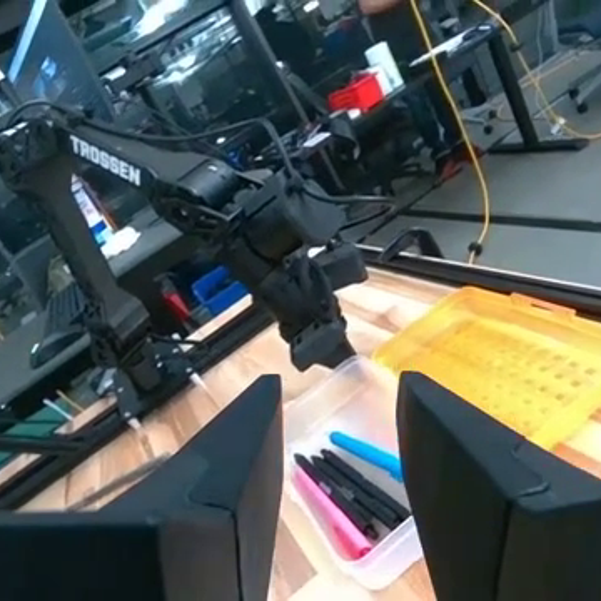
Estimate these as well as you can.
Q: Is the black pen at x=333, y=458 still farther away than 9 inches along the line the tool tip is pointing?
A: Yes
Q: Quick one: in the hand's frame, is the black pen at x=333, y=458 up or down from the tool line, and how far (inches)?
A: 9.7 down
